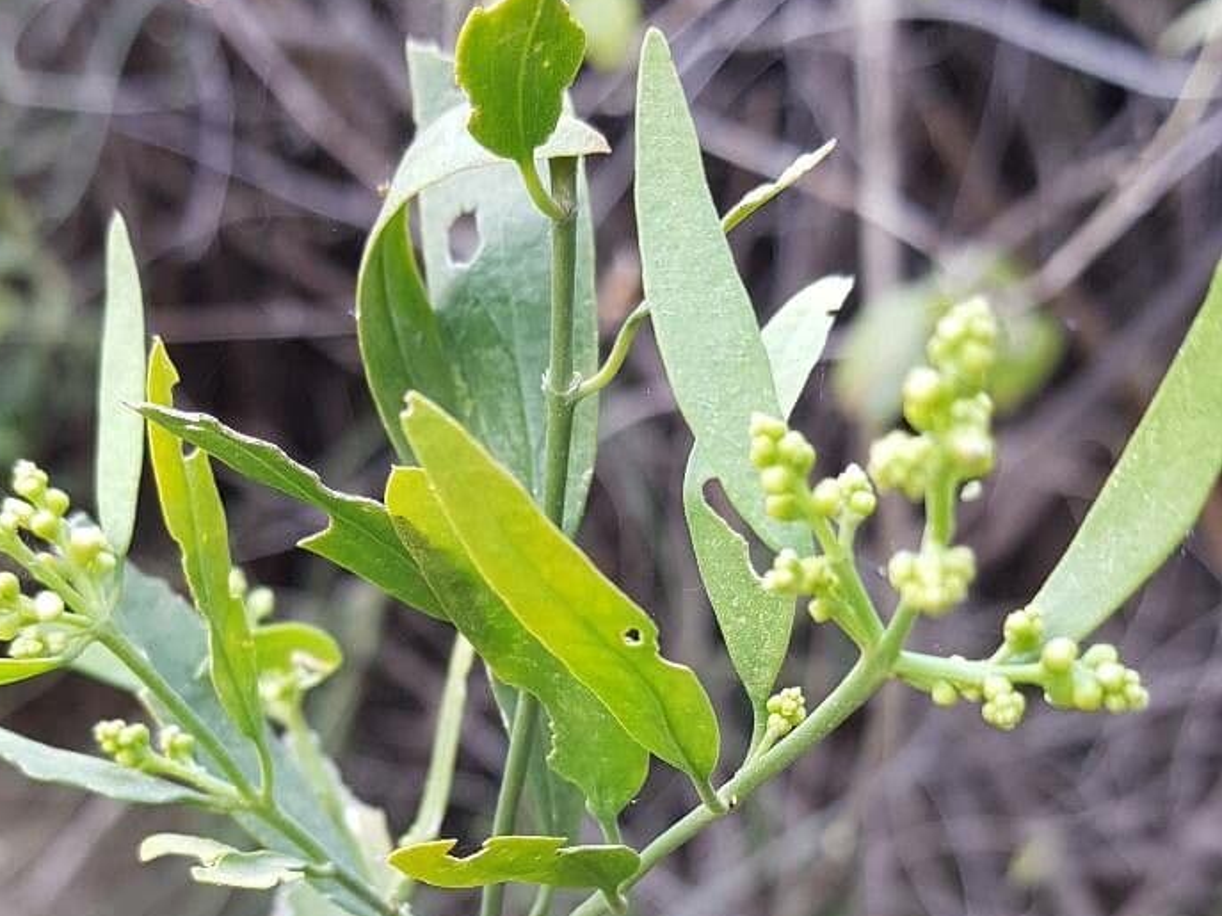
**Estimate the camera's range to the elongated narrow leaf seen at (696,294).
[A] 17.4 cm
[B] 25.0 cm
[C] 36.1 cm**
[A] 17.4 cm

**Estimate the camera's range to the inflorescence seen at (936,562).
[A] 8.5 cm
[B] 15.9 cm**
[B] 15.9 cm

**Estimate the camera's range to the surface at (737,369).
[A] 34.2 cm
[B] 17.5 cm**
[B] 17.5 cm

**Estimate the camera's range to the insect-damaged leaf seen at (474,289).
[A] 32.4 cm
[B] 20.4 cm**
[B] 20.4 cm

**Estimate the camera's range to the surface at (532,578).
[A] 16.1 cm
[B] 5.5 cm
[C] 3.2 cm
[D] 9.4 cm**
[A] 16.1 cm

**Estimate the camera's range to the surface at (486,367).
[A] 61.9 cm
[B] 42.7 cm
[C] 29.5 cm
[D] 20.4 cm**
[D] 20.4 cm

